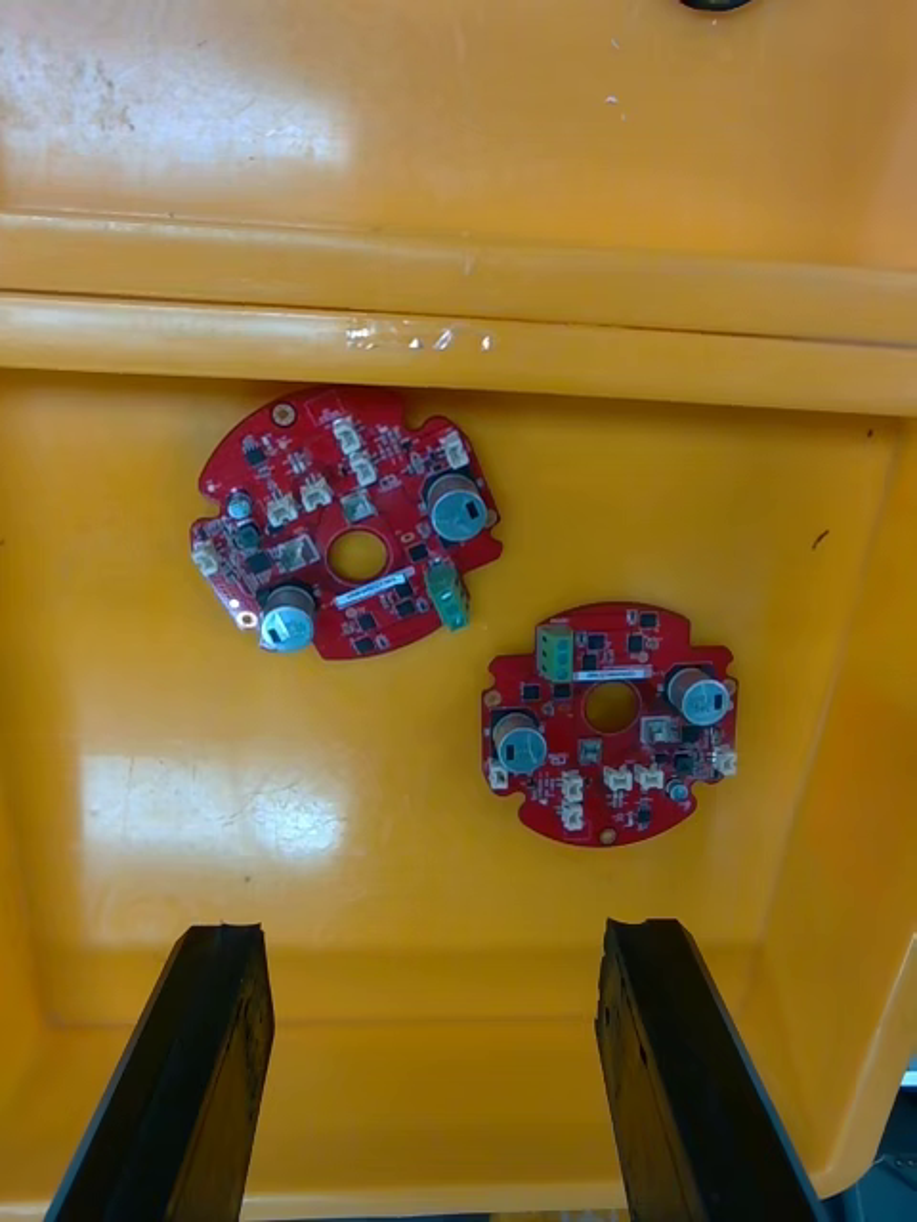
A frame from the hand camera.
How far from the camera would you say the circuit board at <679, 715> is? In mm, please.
Approximately 264 mm.
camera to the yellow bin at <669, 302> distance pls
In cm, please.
Somewhere near 16.2 cm.
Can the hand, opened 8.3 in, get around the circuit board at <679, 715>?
yes
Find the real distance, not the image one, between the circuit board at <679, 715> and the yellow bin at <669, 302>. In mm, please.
I'd say 151 mm.
